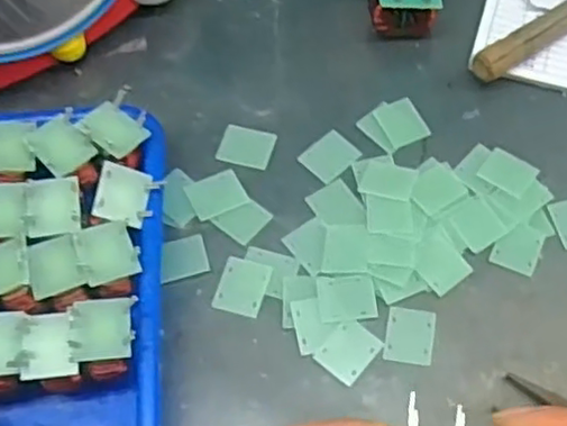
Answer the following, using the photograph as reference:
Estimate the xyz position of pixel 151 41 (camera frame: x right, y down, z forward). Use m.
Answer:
(-0.096, -0.128, 0.574)

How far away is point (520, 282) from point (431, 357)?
0.260ft

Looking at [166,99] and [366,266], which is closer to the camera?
[366,266]

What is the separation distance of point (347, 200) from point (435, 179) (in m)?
0.062

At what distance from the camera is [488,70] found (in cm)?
50.6

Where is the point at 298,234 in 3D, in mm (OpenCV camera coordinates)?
(11, 14, 479)

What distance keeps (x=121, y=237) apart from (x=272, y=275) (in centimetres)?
9.3

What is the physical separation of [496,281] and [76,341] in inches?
9.93

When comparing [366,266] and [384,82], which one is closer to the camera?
[366,266]

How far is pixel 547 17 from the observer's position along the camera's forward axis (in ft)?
1.698

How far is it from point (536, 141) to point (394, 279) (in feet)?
0.505

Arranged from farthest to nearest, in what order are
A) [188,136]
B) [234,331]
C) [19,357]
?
1. [188,136]
2. [234,331]
3. [19,357]

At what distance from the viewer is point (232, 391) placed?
434 mm

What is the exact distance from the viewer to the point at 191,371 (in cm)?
44.1

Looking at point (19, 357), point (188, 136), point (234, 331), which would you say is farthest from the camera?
point (188, 136)

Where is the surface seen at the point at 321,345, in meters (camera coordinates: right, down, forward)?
(0.024, 0.081, 0.437)

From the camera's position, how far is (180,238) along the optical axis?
0.484 meters

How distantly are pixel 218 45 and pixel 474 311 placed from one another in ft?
0.926

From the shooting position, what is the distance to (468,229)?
1.524 ft

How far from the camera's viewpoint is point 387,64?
54.9cm

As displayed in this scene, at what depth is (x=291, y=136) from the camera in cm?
51.9

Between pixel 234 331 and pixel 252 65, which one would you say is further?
pixel 252 65

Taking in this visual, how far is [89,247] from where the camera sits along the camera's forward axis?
0.435 m
